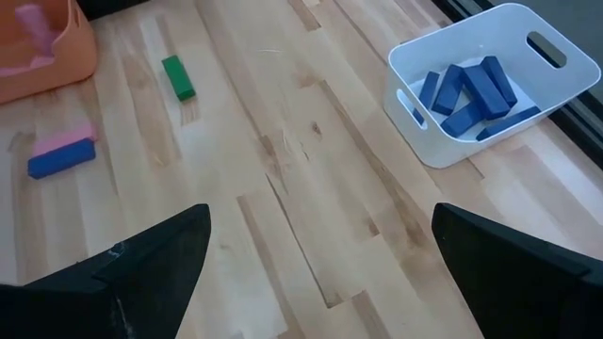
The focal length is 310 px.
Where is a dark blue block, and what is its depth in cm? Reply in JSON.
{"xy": [484, 92], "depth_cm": 37.2}
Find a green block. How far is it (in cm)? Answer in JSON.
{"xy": [172, 65], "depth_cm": 44.1}
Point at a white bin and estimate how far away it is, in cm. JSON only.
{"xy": [488, 34], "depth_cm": 39.1}
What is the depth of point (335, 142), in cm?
39.1
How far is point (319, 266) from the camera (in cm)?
32.7
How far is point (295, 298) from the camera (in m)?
0.32
